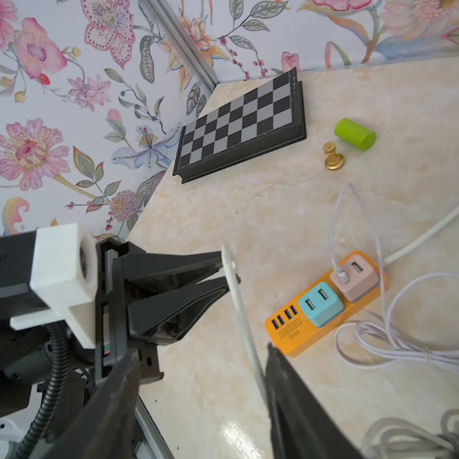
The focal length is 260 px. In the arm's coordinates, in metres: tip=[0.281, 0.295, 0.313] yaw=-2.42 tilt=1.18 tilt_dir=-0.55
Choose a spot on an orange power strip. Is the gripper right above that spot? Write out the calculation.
Orange power strip: at (298, 333)
Where the gripper would land: (356, 400)
Offset right in the image ≈ -0.040 m
Offset up in the image ≈ 0.066 m
Image right, in the arm's axes = (cos(yaw), sin(yaw)) = (cos(-2.42), sin(-2.42)) = (-0.751, -0.661)
Image up, in the arm's axes = (-sin(yaw), cos(yaw)) = (0.661, -0.751)
Move = offset right × image right + offset up × image up = -0.040 × (-0.751, -0.661) + 0.066 × (0.661, -0.751) = (0.074, -0.023) m
Goal = tip + move = (0.281, 0.295) + (0.074, -0.023) = (0.355, 0.272) m
Distance to move = √(0.074² + (-0.023)²) = 0.077 m
Lined up (within 0.02 m)? 0.077 ≥ 0.02, so no
